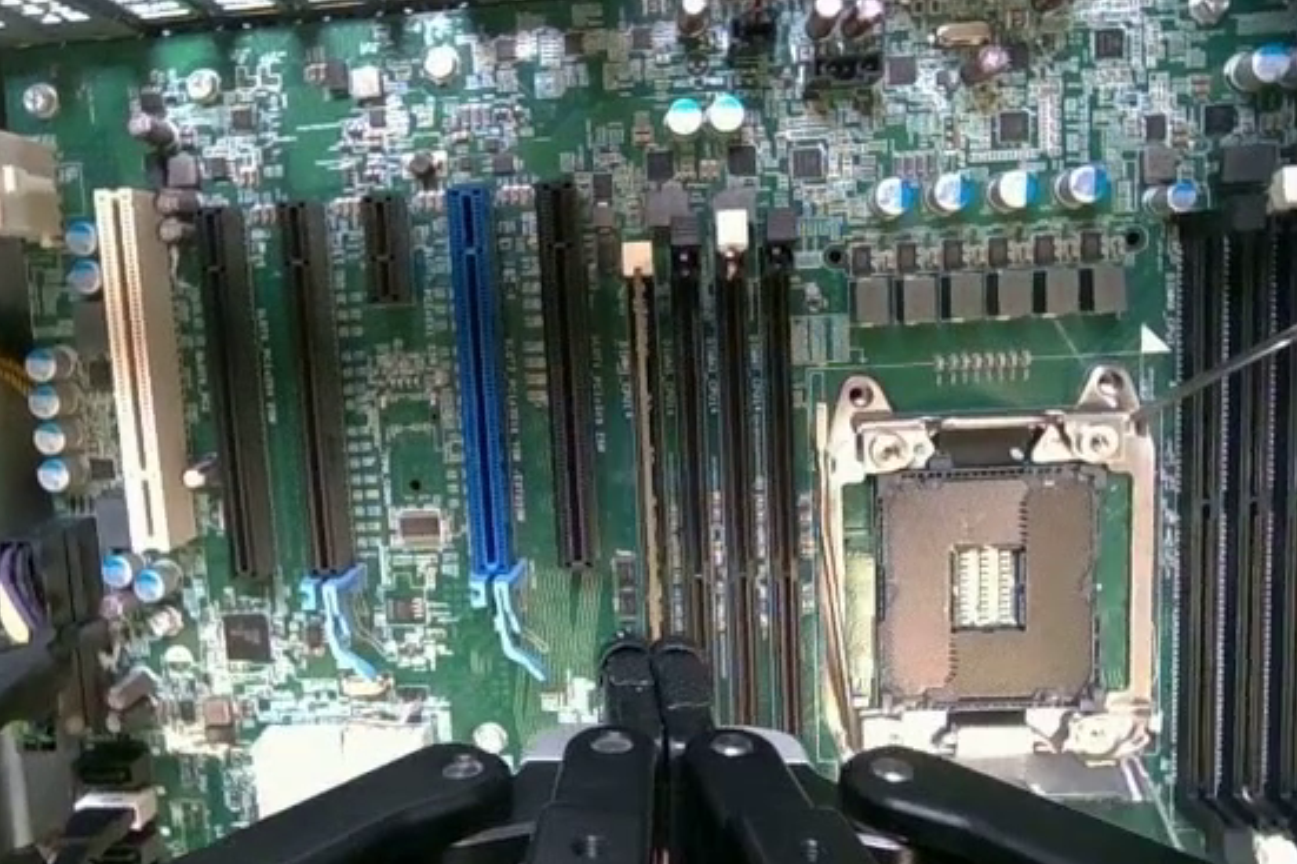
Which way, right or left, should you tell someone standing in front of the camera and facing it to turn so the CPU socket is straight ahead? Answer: left
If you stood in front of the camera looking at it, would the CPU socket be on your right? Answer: no
